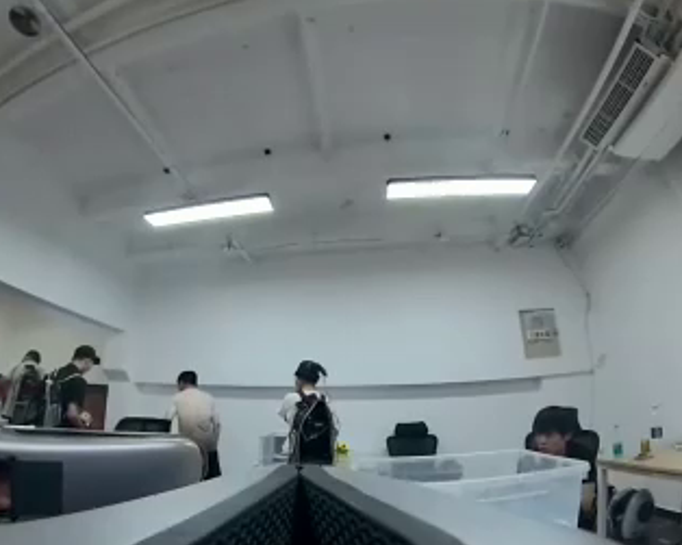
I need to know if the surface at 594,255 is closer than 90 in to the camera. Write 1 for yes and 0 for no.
0
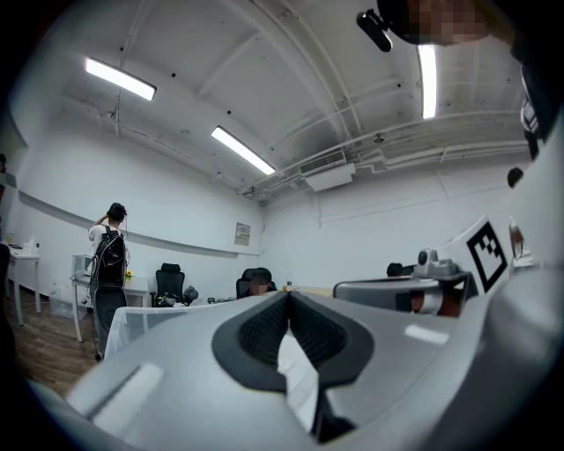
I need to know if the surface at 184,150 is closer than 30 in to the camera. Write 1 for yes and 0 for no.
0
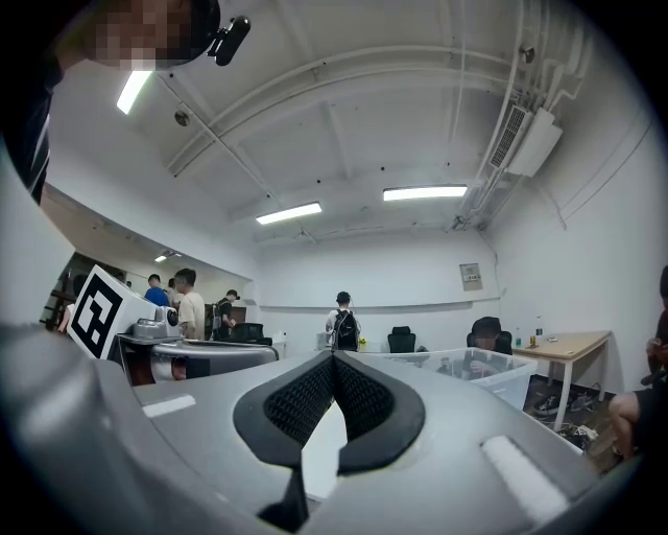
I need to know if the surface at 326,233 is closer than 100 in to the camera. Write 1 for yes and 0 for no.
0
